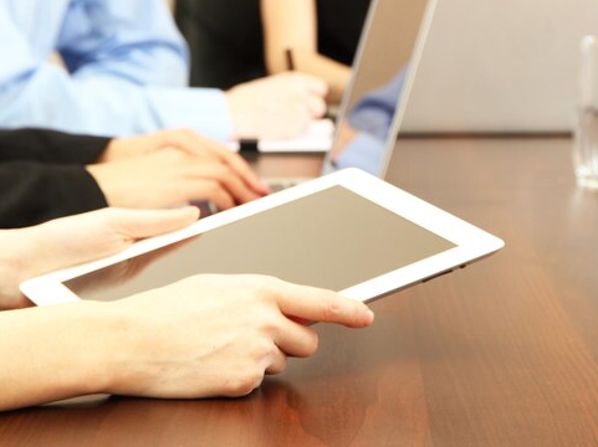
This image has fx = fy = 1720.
Question: What is the longest dimension of the white tablet near (290, 243)?
A: 1.05 meters
B: 0.55 meters
C: 1.99 meters
D: 0.29 meters
Answer: D

Question: what depth is the drinking glass near (596, 109) at
A: 11.33 meters
B: 2.89 meters
C: 5.72 meters
D: 1.46 meters
Answer: D

